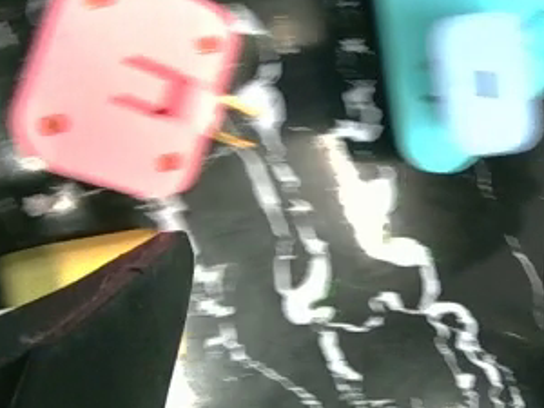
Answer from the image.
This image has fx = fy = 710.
farther of the spot at (448, 341) and the spot at (174, 310): spot at (448, 341)
viewer distance to the spot at (526, 361) (inches): 12.8
Euclidean distance the spot at (174, 310) to the spot at (543, 387) (inches): 9.9
camera range to the spot at (153, 149) (inches): 9.0
distance between the spot at (510, 233) and the spot at (242, 33) (inches): 6.0
distance from camera to the spot at (242, 33) (inches): 9.9
